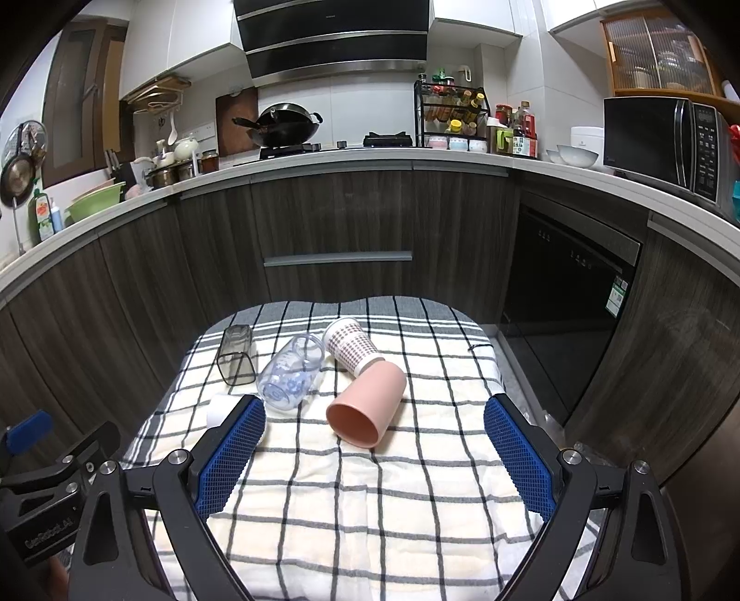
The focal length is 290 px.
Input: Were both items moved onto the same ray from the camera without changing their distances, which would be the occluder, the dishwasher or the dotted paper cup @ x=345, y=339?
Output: the dotted paper cup
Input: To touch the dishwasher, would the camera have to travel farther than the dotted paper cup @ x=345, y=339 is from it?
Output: yes
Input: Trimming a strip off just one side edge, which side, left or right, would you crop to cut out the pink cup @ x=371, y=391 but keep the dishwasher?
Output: left
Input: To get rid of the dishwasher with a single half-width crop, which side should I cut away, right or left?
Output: right
